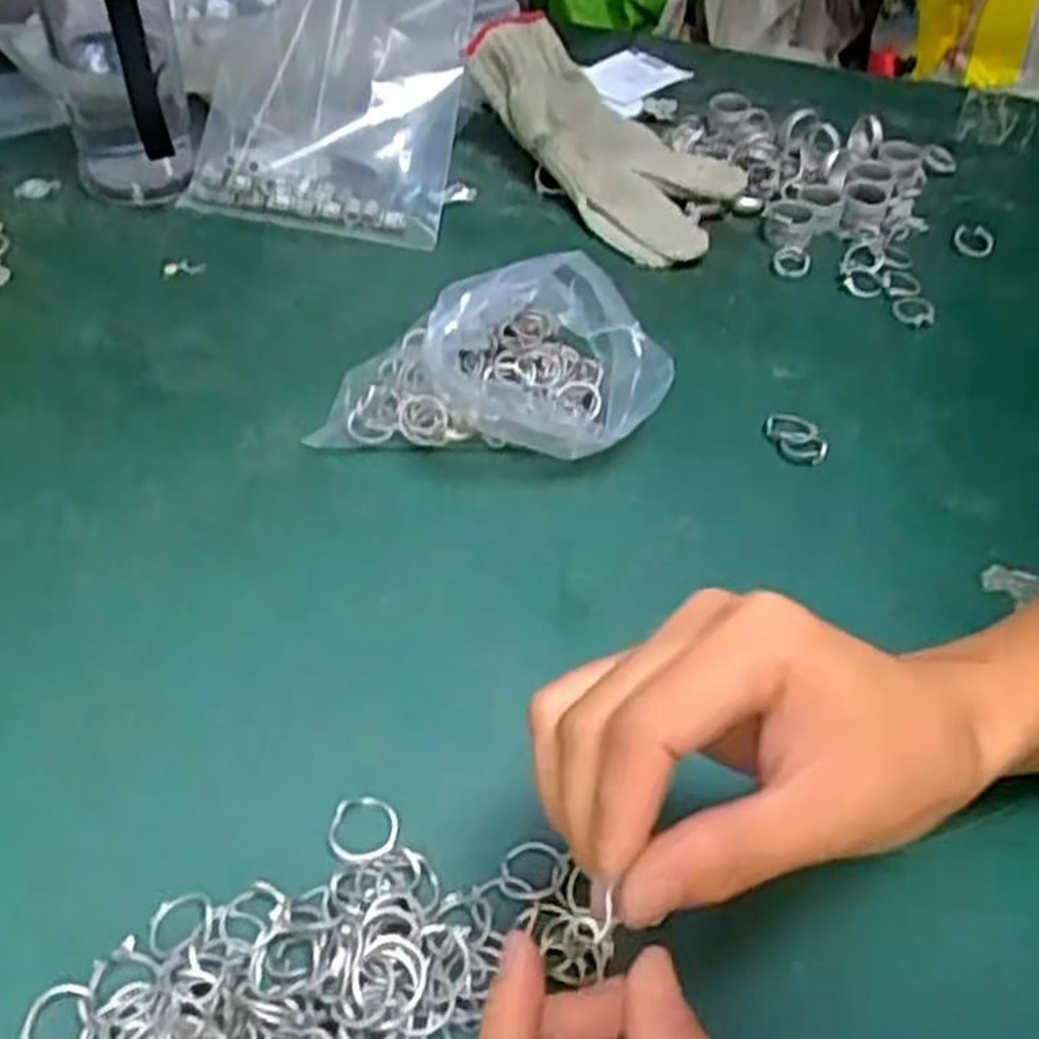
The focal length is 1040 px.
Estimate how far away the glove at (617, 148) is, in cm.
61.5
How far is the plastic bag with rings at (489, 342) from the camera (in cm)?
45.3
